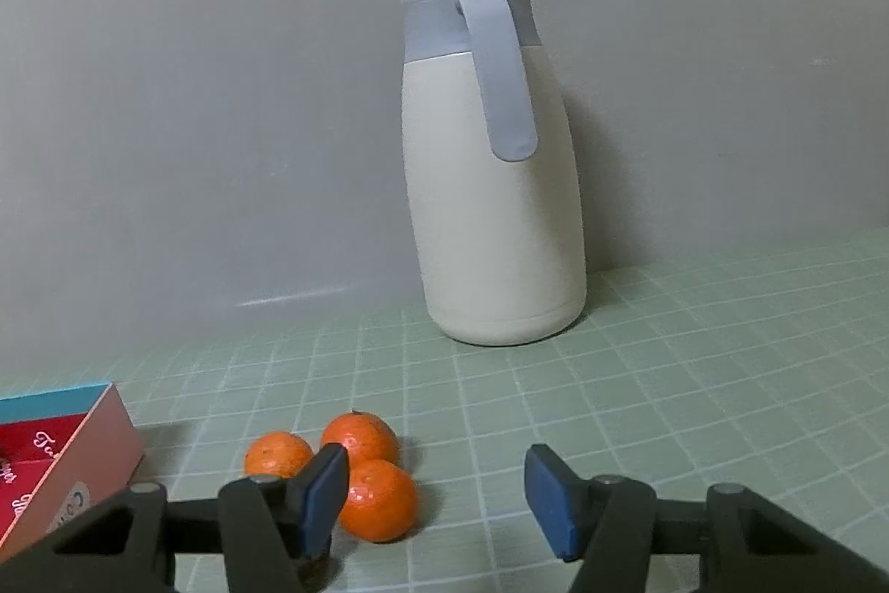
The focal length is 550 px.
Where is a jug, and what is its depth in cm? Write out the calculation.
Pixel: (502, 243)
Edges: (405, 165), (571, 142)
Size in the image = sqrt((571 - 405)**2 + (165 - 142)**2) = 168 px
Real size ~ 11.8 cm
Distance = focal length * real size / size in the image = 550 * 11.8 / 168 = 38.6 cm
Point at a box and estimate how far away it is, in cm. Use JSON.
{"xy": [8, 469], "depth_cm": 32.4}
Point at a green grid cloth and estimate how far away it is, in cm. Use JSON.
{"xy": [857, 383], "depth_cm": 27.2}
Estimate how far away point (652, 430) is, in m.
0.283
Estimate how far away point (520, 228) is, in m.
0.358
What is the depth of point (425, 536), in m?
0.245
